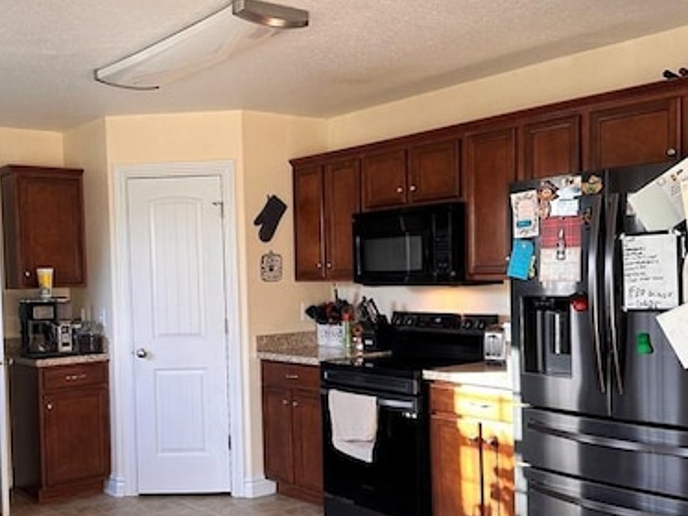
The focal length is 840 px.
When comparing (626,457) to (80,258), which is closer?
(626,457)

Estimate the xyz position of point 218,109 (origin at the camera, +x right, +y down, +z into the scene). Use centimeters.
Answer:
(-78, -92, 521)

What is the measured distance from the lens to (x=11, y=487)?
5320mm

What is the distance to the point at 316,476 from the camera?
4.83 m

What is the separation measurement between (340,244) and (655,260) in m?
2.48

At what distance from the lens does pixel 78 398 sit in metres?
5.12

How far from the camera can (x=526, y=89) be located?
4451 mm

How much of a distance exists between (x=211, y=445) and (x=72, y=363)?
101cm

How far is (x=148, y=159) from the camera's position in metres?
5.24

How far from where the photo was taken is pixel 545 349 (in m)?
3.30

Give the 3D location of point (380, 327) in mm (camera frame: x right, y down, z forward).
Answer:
(222, 426, 5148)

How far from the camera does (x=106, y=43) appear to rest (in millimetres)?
3644

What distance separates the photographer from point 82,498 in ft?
16.8

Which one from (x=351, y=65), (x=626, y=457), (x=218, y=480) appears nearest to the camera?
(x=626, y=457)

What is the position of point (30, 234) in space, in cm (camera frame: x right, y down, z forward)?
(-201, -15, 524)

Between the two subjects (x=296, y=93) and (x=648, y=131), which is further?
(x=296, y=93)

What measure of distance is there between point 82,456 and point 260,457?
1.13m

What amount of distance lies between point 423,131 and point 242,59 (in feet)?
4.02

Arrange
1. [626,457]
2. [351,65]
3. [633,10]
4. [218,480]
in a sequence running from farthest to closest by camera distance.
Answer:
[218,480], [351,65], [633,10], [626,457]

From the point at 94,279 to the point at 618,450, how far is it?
360 centimetres

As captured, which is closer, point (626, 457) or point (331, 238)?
point (626, 457)

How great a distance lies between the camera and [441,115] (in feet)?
16.1

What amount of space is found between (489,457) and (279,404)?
1.64 meters
